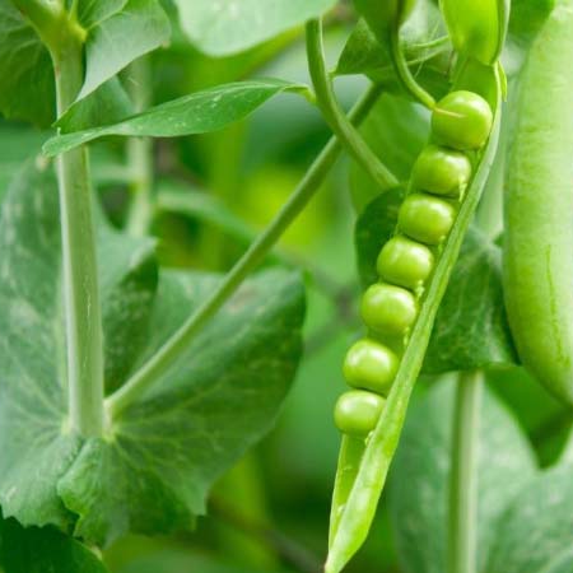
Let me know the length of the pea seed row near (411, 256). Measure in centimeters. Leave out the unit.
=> 5.3
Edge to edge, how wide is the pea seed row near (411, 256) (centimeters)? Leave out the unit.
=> 0.8
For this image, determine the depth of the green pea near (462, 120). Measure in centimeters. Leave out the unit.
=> 25.5
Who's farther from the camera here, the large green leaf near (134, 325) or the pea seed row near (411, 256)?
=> large green leaf
